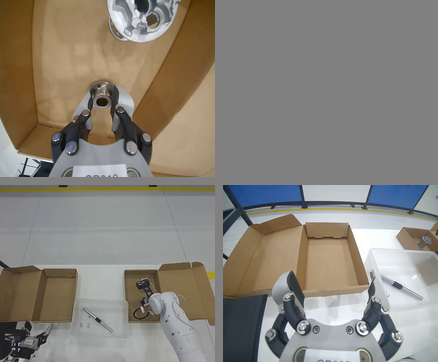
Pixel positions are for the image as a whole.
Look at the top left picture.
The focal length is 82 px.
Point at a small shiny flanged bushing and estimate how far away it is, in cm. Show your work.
Position in the image: (101, 100)
Endpoints: (98, 108), (102, 81)
Span in the image = sqrt((102 - 98)^2 + (108 - 81)^2) = 27 px
Real span: about 4.3 cm
Distance from the camera = focal length * real span / span in the image = 82 * 4.3 / 27 = 13.1 cm
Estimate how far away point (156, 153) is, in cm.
13.0
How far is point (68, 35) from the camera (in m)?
0.118
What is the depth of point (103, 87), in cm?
13.7
